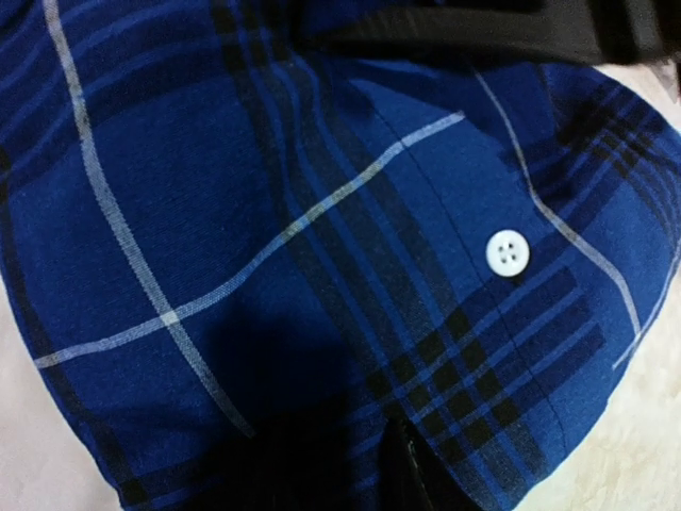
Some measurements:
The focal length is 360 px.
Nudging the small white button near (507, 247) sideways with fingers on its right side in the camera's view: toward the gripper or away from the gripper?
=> Toward the gripper.
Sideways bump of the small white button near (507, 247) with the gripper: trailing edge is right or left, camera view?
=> Left.
